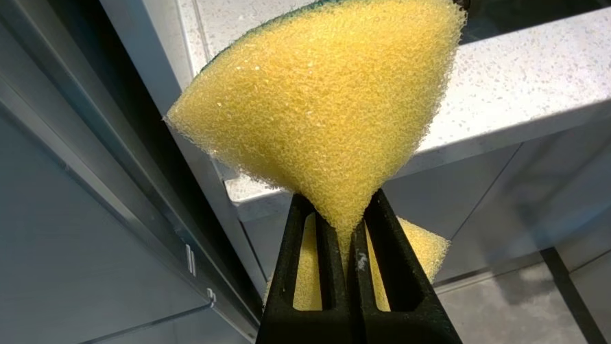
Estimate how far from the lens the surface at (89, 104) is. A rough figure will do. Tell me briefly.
Roughly 20 centimeters from the viewpoint.
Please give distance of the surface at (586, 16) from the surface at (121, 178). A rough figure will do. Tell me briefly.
I get 46 centimeters.
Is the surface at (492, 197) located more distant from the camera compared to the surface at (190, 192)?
Yes.
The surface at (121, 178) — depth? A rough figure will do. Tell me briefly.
Approximately 23 centimeters.
